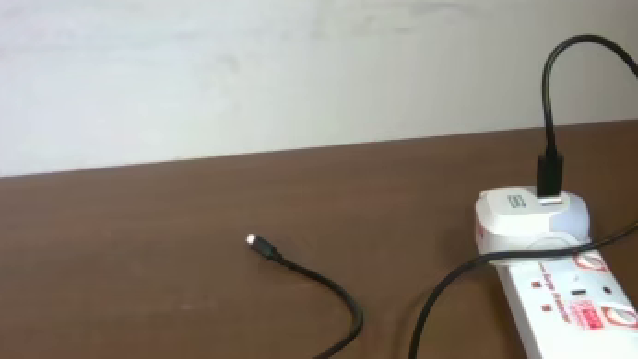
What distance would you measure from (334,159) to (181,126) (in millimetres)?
157

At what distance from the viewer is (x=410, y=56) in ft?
1.92

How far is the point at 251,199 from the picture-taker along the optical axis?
54.3 centimetres

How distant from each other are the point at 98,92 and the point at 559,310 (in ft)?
1.57

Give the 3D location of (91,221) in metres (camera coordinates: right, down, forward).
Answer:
(-0.194, 0.037, 0.544)

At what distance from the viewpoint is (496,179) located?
0.52 meters

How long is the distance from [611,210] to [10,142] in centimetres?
57.1

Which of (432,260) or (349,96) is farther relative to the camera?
(349,96)

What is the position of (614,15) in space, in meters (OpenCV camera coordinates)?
(0.289, -0.161, 0.558)

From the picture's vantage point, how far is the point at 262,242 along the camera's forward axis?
1.476 feet

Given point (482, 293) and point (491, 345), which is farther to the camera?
point (482, 293)

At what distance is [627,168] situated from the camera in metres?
0.51

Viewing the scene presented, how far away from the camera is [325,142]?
24.77 inches

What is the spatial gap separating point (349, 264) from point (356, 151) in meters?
0.20

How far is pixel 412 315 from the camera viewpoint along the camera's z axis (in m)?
0.37

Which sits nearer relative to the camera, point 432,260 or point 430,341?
point 430,341

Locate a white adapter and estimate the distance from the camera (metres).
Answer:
(530, 218), 0.352 metres

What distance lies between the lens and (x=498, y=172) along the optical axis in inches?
20.96
